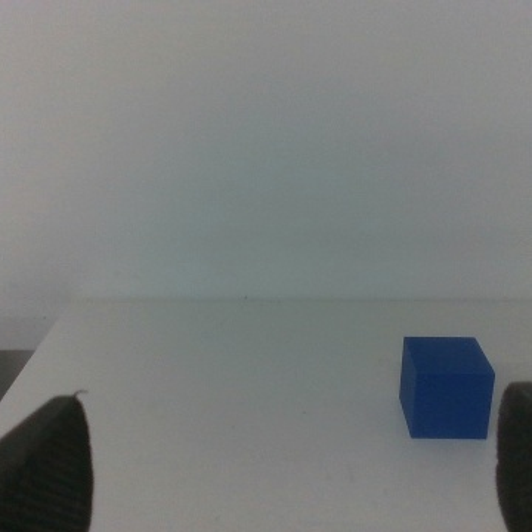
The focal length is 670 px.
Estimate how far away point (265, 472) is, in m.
0.420
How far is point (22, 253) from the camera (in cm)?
63.9
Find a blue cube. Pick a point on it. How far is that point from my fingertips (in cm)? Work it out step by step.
Where the fingertips would meet: pixel (293, 440), depth: about 11.9 cm
Blue cube: pixel (448, 387), depth: about 43.5 cm
Forward = object depth - fingertip depth = 43.5 - 11.9 = 31.6 cm
Right of the fingertips: about 11.1 cm
Down from the fingertips: about 4.8 cm
Distance = sqrt(forward^2 + right^2 + down^2) = sqrt(31.6^2 + 11.1^2 + 4.8^2) = 33.8 cm
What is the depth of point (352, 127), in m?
0.594
